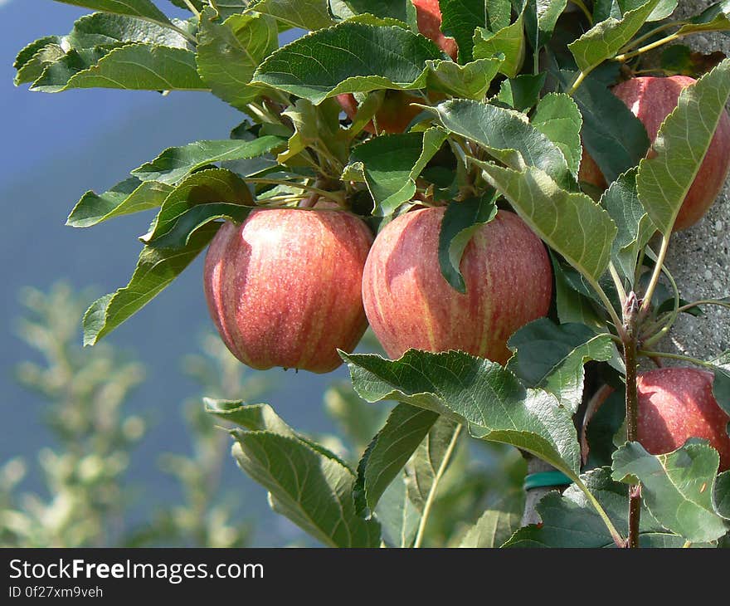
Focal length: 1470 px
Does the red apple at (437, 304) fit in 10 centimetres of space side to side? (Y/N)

Y

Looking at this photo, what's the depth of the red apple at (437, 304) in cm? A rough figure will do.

59 centimetres or so.

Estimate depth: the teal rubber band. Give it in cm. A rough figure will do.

That's 67 centimetres.

